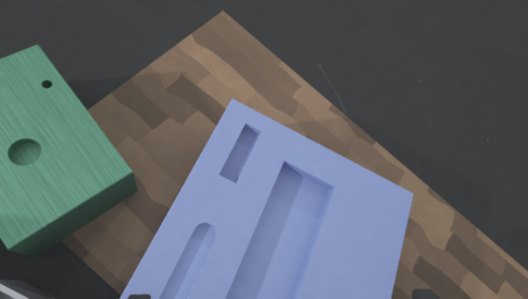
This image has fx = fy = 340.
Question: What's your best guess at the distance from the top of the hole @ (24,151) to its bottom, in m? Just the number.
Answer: 0.006

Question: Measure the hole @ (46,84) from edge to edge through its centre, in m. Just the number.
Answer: 0.006

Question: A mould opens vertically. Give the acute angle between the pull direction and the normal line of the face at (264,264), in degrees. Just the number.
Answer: 0

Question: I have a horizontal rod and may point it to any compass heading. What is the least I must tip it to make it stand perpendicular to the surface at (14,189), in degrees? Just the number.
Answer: 90

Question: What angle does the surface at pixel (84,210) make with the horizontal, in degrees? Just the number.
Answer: 90

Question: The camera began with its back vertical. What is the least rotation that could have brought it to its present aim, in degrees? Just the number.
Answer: 64

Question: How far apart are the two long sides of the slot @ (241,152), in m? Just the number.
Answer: 0.011

